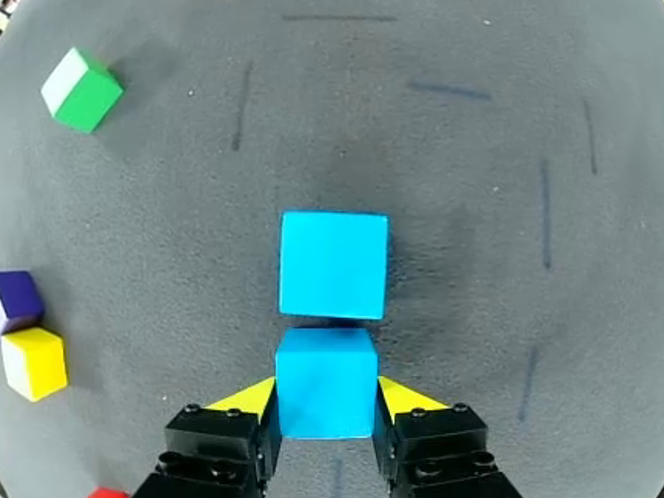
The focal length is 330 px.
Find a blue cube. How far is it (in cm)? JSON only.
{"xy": [325, 376], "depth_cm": 8.8}
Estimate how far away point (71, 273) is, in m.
0.13
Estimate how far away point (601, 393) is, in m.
0.12
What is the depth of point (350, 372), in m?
0.09
